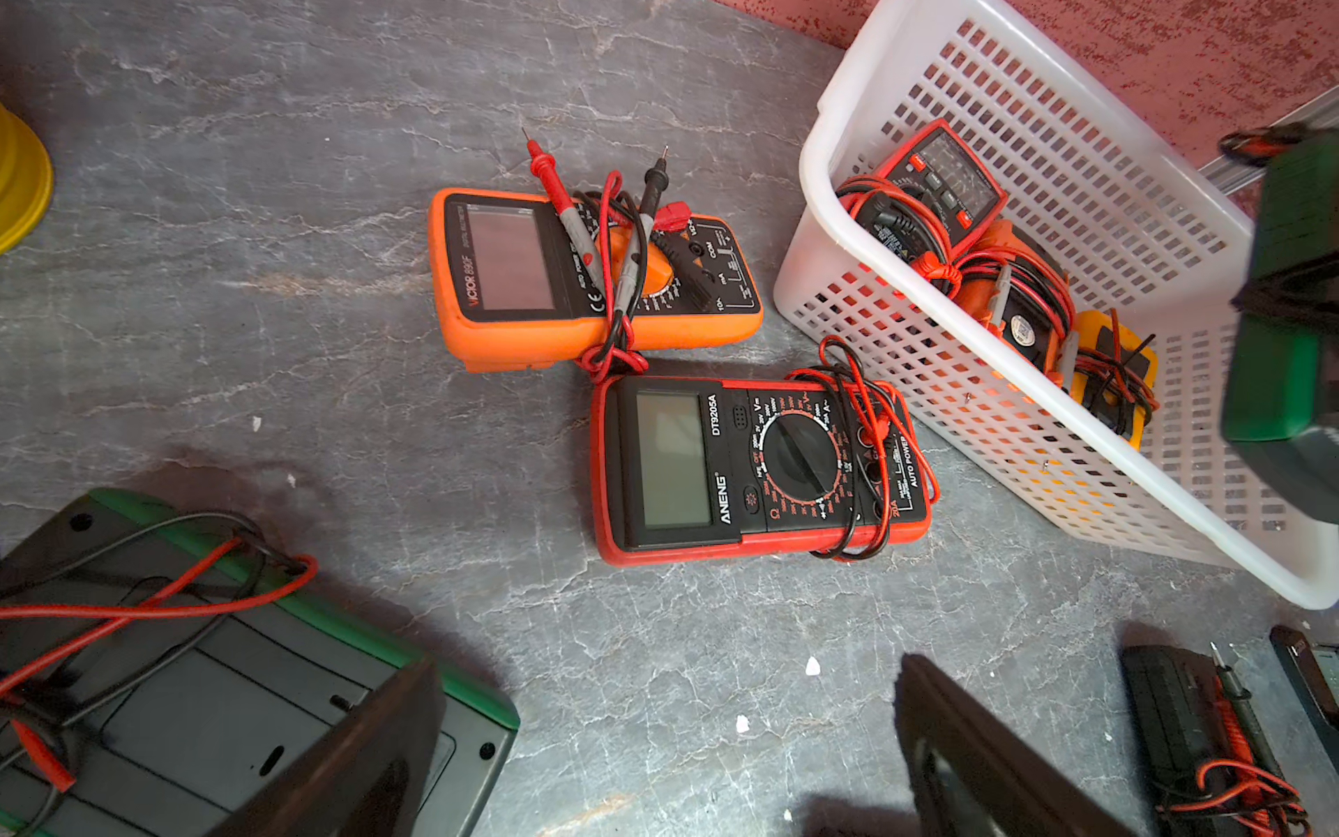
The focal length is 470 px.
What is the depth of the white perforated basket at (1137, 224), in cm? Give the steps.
Physical span: about 25.0 cm
Edges: (982, 466), (1203, 178)
Span in the image = sqrt((1203 - 982)^2 + (466 - 178)^2) = 363 px
Distance = focal length * physical span / span in the image = 470 * 25.0 / 363 = 32.4 cm
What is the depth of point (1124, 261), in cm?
37.1
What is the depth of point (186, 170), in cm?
22.7
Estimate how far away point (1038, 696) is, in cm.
29.3
